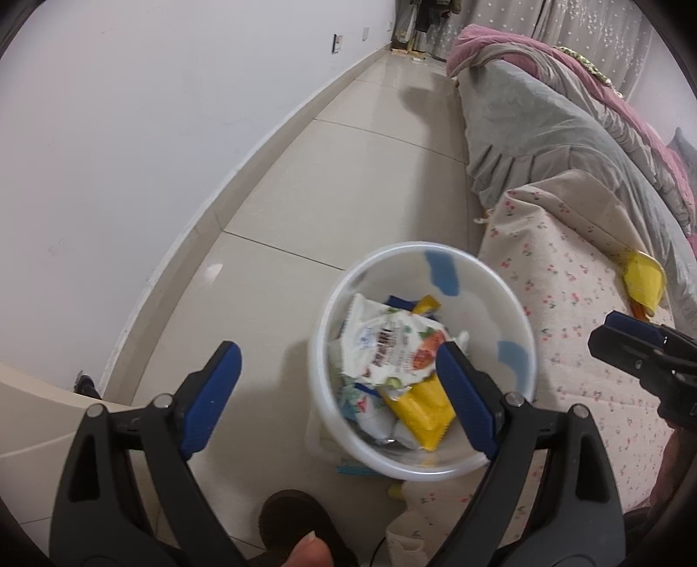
the spot at pixel (182, 331) camera depth	455 mm.
measured depth of the spot at pixel (185, 289)	499 mm.
Euclidean the spot at pixel (374, 404)–the spot at pixel (185, 289)	456 mm.
the spot at pixel (535, 163) depth (from camera)	314 mm.
the spot at pixel (373, 246) to the spot at pixel (374, 404) depth separation	374 mm.
dist the spot at pixel (302, 127) to the spot at pixel (373, 246)	523 mm.
